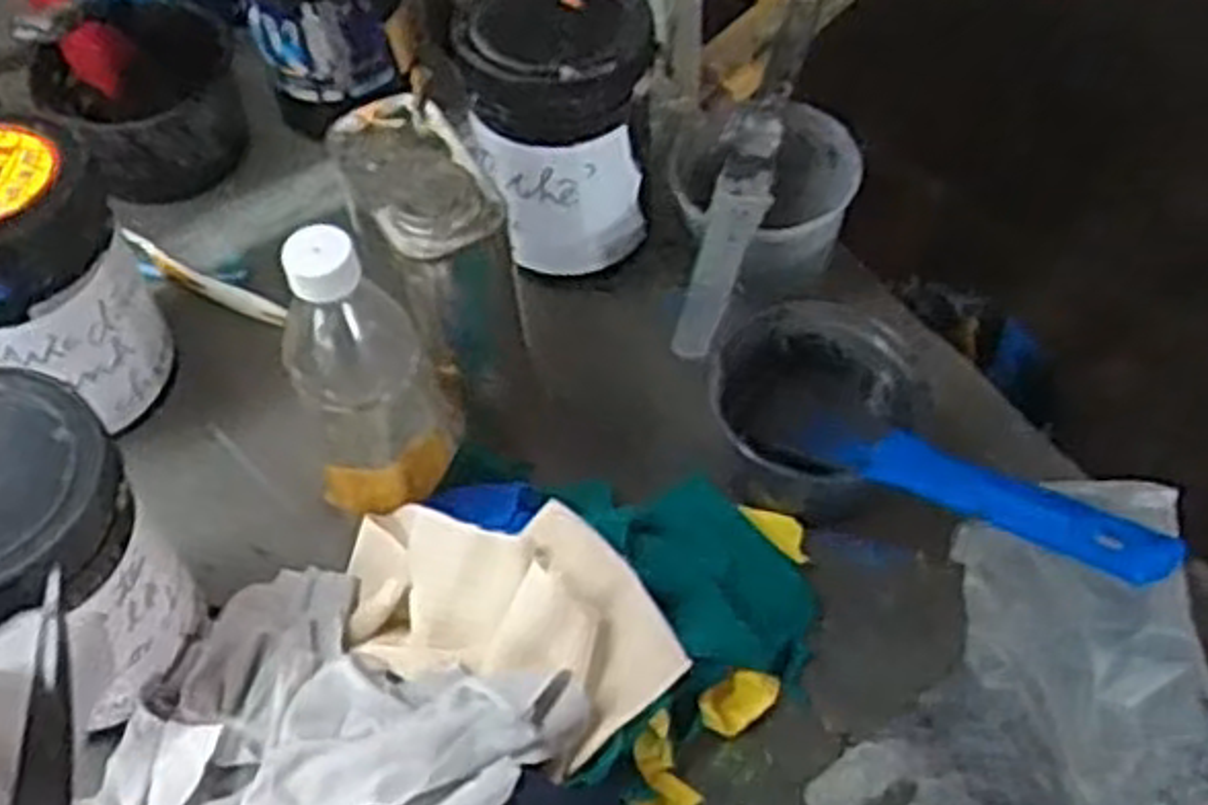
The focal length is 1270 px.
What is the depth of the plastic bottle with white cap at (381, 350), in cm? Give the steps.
Endpoints: (315, 224), (403, 506)
Physical size ~ 14.2 cm
Apparent size = sqrt((403 - 315)**2 + (506 - 224)**2) = 295 px
Distance = focal length * physical size / apparent size = 1270 * 14.2 / 295 = 61.1 cm
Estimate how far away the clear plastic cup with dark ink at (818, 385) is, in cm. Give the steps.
Endpoints: (819, 299), (819, 522)
Physical size ~ 12.4 cm
Apparent size = 522 - 299 = 223 px
Distance = focal length * physical size / apparent size = 1270 * 12.4 / 223 = 70.6 cm
